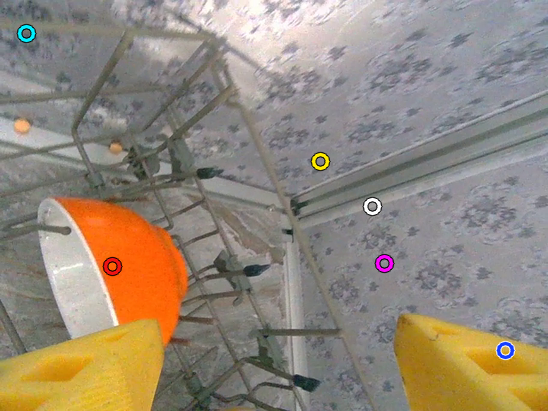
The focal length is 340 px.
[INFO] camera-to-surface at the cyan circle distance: 21.3 cm
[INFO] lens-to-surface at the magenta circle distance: 42.1 cm
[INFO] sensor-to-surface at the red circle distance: 15.4 cm
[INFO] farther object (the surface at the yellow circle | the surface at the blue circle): The surface at the yellow circle
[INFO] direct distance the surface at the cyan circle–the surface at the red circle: 17.3 cm
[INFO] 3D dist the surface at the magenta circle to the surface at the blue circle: 36.5 cm
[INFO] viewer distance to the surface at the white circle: 44.6 cm
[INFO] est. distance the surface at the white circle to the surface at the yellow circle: 10.0 cm
